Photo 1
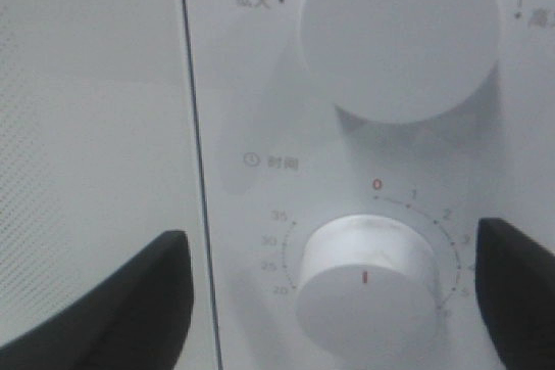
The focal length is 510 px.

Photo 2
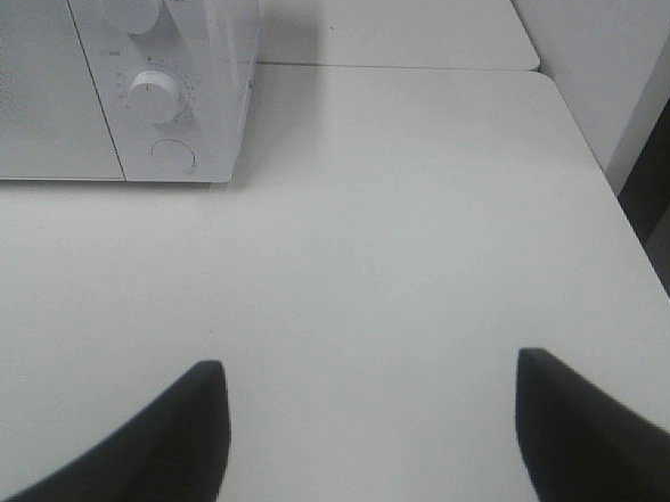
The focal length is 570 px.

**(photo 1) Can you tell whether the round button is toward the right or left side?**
right

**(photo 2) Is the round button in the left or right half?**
left

